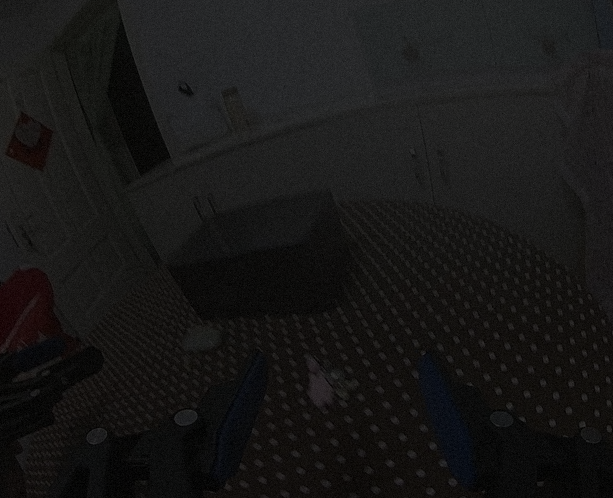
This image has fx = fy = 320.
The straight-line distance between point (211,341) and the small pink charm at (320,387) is 116 millimetres.
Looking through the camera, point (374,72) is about 816 millimetres away.
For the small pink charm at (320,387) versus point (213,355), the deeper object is point (213,355).
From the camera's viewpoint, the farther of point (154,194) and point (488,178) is point (154,194).
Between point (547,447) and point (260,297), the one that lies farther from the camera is point (260,297).
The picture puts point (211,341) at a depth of 259 millimetres.
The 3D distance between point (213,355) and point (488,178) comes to 838 millimetres.
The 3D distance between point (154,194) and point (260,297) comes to 1095 millimetres.
